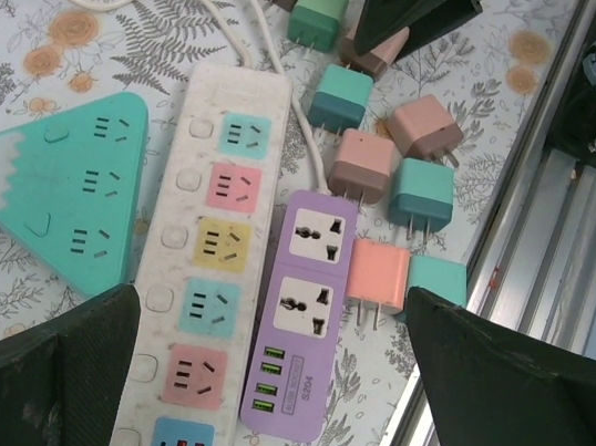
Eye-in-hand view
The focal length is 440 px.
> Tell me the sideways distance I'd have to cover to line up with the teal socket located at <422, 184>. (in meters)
It comes to 0.110 m right.
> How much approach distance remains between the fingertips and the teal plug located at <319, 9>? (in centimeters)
29.7 cm ahead.
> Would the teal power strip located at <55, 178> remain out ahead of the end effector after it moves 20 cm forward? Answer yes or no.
No.
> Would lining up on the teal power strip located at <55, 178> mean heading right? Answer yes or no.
No.
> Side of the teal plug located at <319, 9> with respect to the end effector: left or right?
Right, I think.
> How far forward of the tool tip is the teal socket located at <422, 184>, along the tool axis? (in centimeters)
Approx. 15.3 cm.
